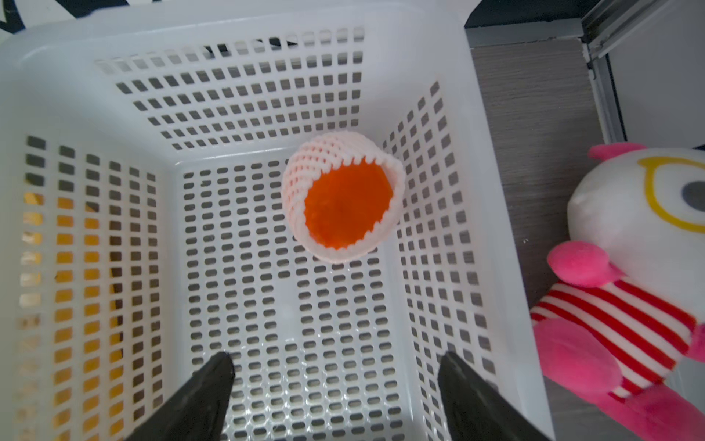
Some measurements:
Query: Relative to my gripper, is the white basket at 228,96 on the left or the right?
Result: left
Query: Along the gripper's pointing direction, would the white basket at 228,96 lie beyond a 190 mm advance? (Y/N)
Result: N
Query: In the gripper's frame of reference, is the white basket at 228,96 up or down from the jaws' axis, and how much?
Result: up: 84 mm
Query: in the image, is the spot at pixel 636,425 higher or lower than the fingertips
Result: lower
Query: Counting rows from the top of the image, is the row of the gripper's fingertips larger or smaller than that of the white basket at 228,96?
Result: larger
